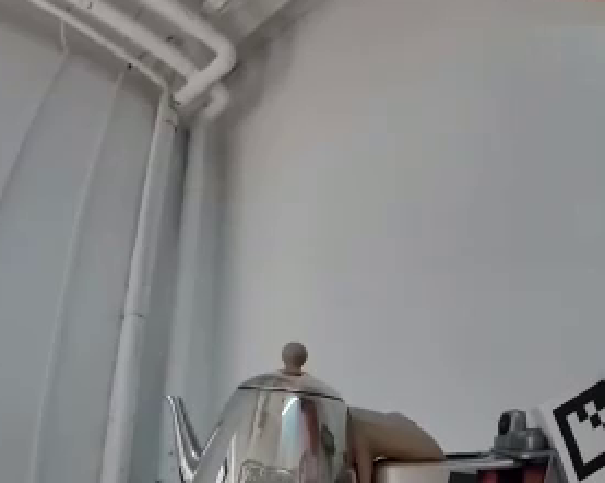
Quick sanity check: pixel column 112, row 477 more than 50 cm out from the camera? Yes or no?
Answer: yes
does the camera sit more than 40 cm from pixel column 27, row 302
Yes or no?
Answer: yes
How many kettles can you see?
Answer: Just one.
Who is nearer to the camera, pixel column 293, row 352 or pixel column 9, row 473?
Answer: pixel column 293, row 352
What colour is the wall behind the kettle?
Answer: Light grey or white.
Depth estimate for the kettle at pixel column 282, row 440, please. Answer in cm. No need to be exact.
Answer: roughly 21 cm
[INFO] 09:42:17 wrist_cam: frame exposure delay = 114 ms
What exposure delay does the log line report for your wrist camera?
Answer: The log line reports an exposure delay of 114 ms.
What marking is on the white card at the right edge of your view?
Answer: It has a black square border with a blocky black-and-white pattern inside, like a printed marker.
